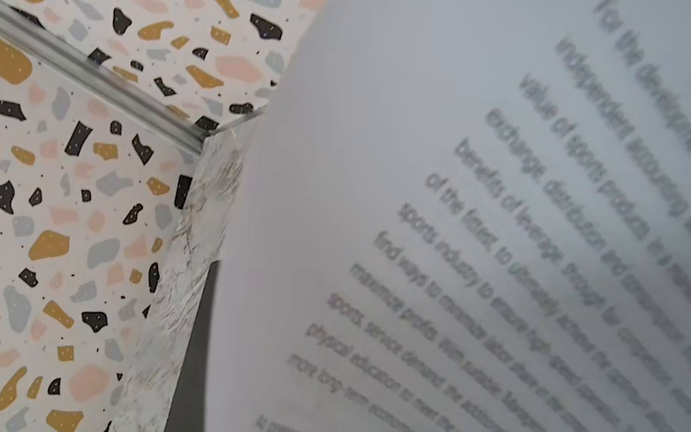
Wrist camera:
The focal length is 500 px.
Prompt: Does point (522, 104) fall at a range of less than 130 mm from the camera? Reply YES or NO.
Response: YES

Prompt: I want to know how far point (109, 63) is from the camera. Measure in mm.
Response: 712

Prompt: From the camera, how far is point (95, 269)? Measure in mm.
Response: 715

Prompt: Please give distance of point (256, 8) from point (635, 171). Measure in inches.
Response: 20.9

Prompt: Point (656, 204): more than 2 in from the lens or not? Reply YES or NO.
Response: YES

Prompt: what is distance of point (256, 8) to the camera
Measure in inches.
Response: 22.5

